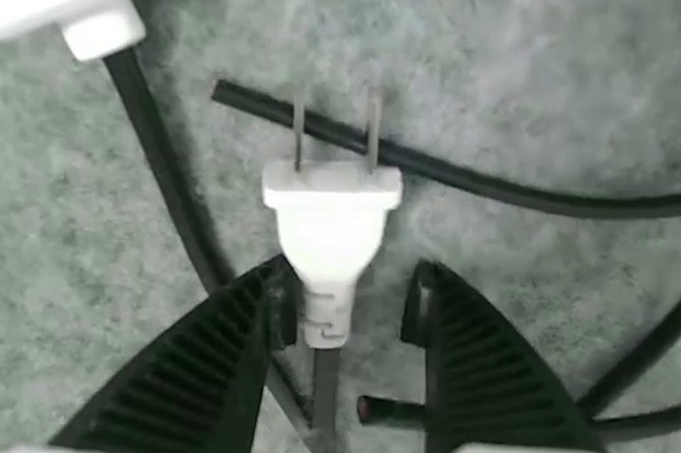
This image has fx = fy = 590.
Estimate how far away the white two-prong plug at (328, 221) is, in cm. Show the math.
True size ≈ 2.3 cm
Edge pixels: (279, 236), (400, 200)
Apparent size = √((400 - 279)² + (236 - 200)²) = 126 px
Depth = focal length × true size / apparent size = 590 × 2.3 / 126 = 10.8 cm
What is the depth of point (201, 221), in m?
0.117
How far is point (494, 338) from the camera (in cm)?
9.9
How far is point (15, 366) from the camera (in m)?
0.130
